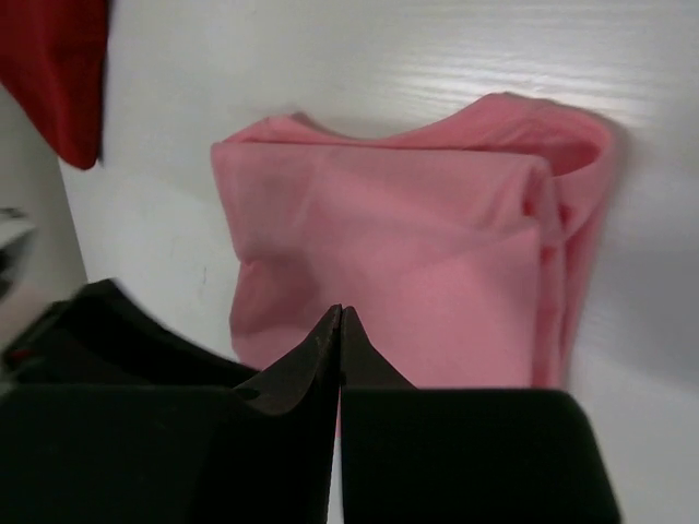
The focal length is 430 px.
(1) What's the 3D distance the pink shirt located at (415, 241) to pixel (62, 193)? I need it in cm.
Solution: Roughly 61.7 cm.
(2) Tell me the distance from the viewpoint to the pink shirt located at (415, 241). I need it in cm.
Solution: Roughly 21.2 cm.
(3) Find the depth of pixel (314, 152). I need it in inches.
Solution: Roughly 9.2 in.
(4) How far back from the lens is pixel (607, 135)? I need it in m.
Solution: Roughly 0.159 m.
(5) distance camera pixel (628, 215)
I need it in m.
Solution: Roughly 0.171 m.
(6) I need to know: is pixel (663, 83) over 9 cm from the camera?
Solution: Yes.
